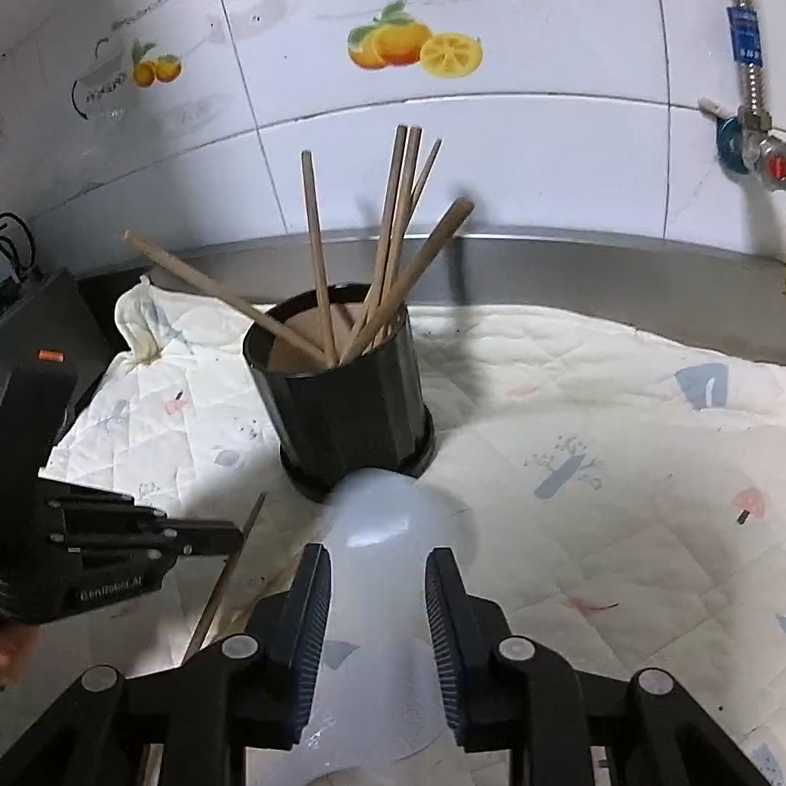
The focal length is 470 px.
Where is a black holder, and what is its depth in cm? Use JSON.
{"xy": [344, 419], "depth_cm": 26.3}
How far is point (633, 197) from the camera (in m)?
0.275
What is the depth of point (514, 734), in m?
0.062
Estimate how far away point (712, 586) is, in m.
0.209
